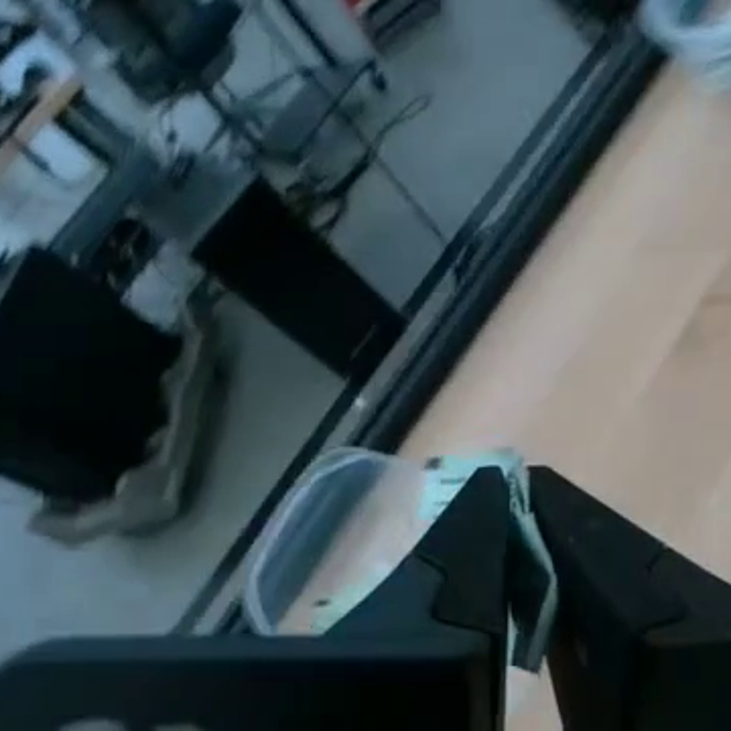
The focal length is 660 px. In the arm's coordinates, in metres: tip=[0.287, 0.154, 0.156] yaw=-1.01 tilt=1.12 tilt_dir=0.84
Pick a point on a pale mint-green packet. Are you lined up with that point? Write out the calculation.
Pale mint-green packet: at (526, 589)
Where the gripper would land if it went straight down: (722, 706)
Gap right in the picture ≈ 0.005 m (measured parallel to the ground, though from here the point appears left of the landing spot)
Gap up in the picture ≈ -0.022 m (measured parallel to the ground, though from here the point appears above the landing spot)
Picture right, in the arm's axes = (cos(yaw), sin(yaw)) = (cos(-1.01), sin(-1.01)) = (0.532, -0.847)
Picture up, in the arm's axes = (-sin(yaw), cos(yaw)) = (0.847, 0.532)
Move = gap right × picture right + gap up × picture up = 0.005 × (0.532, -0.847) + (-0.022) × (0.847, 0.532) = (-0.016, -0.016) m
Goal = tip + move = (0.287, 0.154) + (-0.016, -0.016) = (0.271, 0.138) m
Distance to move = √((-0.016)² + (-0.016)²) = 0.023 m
Lined up (within 0.02 m)? 0.023 ≥ 0.02, so no
